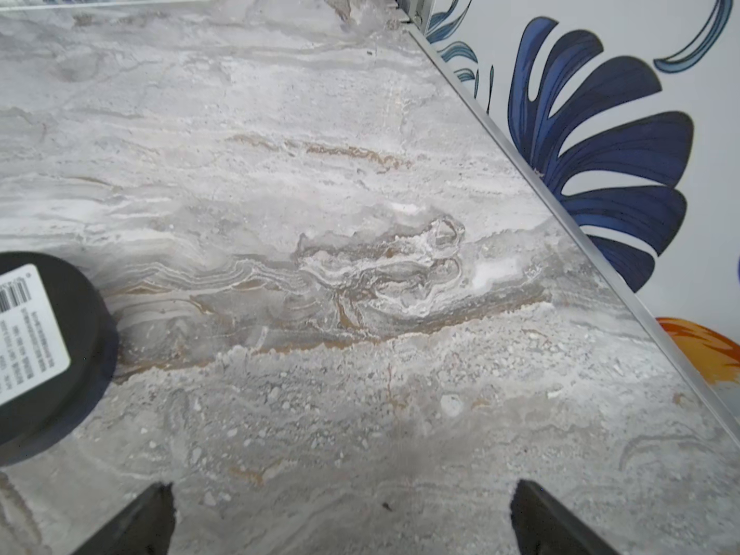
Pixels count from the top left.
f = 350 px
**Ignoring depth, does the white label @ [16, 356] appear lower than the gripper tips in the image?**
No.

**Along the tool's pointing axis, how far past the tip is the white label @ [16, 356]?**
4.9cm.

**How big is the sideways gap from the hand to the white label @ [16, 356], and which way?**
Left by 12.9cm.

